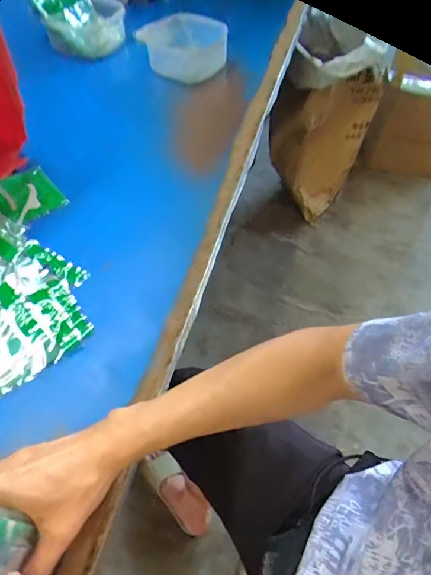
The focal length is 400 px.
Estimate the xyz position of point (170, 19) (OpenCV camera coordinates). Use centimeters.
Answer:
(-11.3, -67.5, 101.1)

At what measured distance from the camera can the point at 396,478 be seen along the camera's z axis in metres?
0.400

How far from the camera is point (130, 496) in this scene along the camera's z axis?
39.61 inches

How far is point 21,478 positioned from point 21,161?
0.565 m

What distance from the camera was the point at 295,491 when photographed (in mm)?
602

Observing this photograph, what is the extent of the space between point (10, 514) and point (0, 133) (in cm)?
73.6

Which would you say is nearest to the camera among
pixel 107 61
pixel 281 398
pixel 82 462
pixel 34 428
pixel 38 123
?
pixel 82 462

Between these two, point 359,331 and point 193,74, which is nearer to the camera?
point 359,331

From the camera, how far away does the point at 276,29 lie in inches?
39.57

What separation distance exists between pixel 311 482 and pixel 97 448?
36.7 cm

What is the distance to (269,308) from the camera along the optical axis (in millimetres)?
1452

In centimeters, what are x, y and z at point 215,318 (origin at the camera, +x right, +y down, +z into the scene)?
(-0.1, 10.4, 134.3)

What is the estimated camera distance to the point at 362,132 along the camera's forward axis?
211.1 cm

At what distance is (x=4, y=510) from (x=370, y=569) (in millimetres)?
327

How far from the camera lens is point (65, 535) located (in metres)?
0.337

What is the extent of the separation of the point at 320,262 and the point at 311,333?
50.30 inches

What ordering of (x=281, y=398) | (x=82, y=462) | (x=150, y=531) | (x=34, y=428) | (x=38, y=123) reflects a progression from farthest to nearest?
(x=38, y=123) → (x=150, y=531) → (x=34, y=428) → (x=281, y=398) → (x=82, y=462)

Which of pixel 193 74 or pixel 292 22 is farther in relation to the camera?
pixel 292 22

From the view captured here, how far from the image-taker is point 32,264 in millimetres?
563

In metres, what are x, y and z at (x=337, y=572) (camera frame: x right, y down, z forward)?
(0.127, 0.297, 0.418)

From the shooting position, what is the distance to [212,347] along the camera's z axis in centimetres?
131.2

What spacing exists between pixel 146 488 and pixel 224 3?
4.310ft

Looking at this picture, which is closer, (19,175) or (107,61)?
(19,175)
